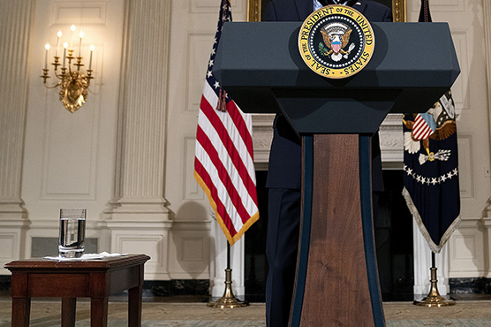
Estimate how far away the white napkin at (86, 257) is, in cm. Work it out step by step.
Edge pixels: (43, 257), (129, 254)
True span ≈ 29.3 cm
Span in the image = √((129 - 43)² + (257 - 254)²) = 86 px
Focal length ≈ 660 px
Distance from the camera = focal length × true span / span in the image = 660 × 29.3 / 86 = 224.9 cm
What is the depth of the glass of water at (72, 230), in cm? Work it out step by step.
Edge pixels: (73, 208), (71, 258)
True span ≈ 16.5 cm
Span in the image = √((73 - 71)² + (258 - 208)²) = 50 px
Distance from the camera = focal length × true span / span in the image = 660 × 16.5 / 50 = 217.8 cm
